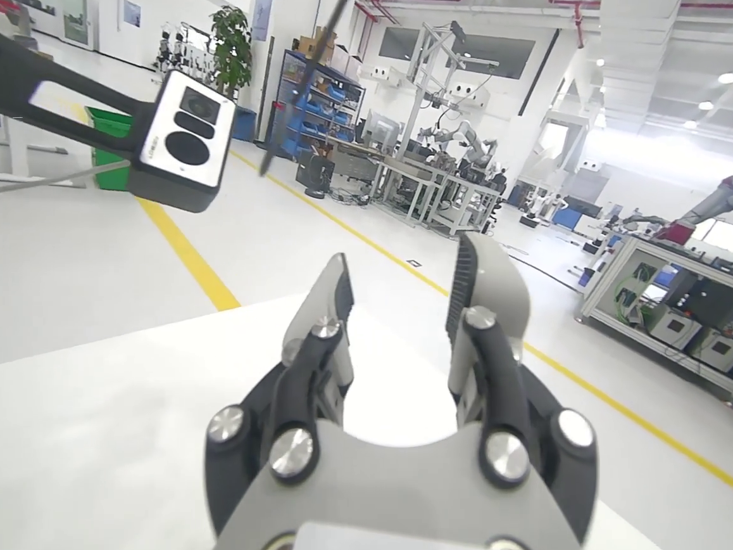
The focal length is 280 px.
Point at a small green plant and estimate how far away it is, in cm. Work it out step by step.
Location: (229, 30)
Edges: (213, 53), (251, 51)
Span in the image = sqrt((251 - 213)^2 + (53 - 51)^2) = 38 px
True span ≈ 55.2 cm
Distance = focal length * true span / span in the image = 280 * 55.2 / 38 = 406.7 cm
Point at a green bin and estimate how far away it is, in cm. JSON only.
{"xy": [111, 123], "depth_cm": 170.7}
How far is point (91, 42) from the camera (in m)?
4.597
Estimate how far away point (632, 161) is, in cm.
585.4
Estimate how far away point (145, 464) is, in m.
0.221
